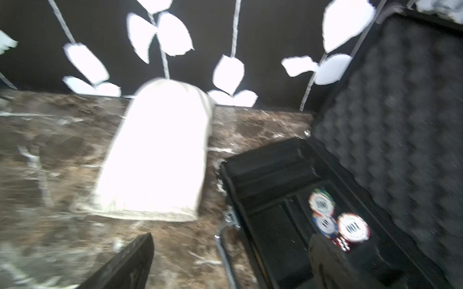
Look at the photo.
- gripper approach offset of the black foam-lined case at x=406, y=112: 15.1 cm
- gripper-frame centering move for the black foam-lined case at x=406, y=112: right by 23.3 cm / up by 3.2 cm
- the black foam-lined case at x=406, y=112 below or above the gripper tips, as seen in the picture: above
